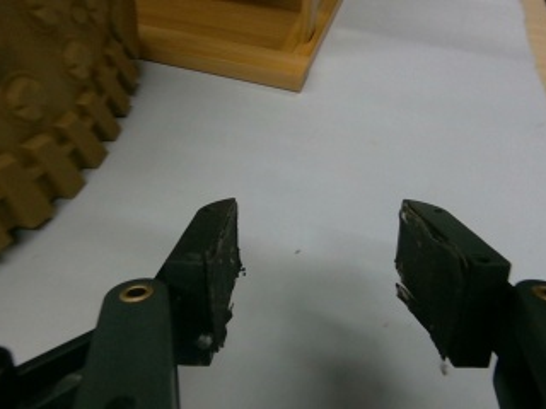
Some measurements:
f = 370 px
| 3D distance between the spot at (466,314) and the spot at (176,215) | 11 centimetres |
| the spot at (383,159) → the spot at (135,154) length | 11 centimetres |
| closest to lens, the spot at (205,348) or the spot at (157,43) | the spot at (205,348) |
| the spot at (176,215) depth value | 15 centimetres |
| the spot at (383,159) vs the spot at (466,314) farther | the spot at (383,159) |
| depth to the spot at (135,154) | 17 centimetres |
